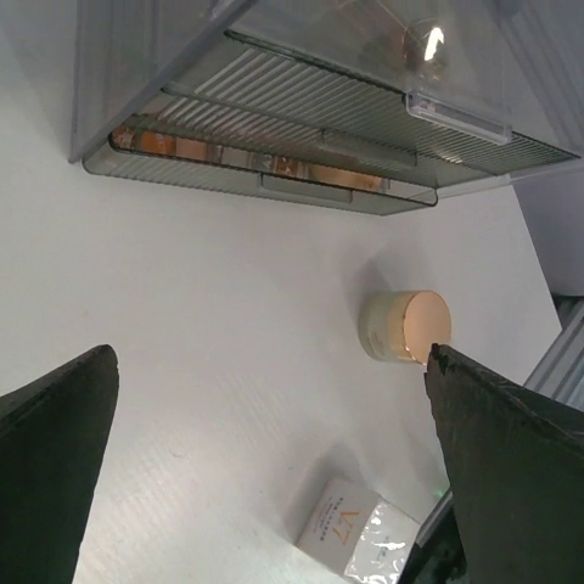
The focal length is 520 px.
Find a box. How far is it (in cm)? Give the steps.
Position in the image: (358, 535)
Endpoints: (313, 511), (406, 559)
Apparent span = sqrt((406 - 313)**2 + (559 - 511)**2) = 105 px
Real span ~ 7.2 cm
Distance from the camera = focal length * real span / apparent span = 520 * 7.2 / 105 = 35.7 cm
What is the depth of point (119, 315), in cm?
30.0
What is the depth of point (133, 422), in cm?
30.3
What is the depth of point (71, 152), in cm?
28.5
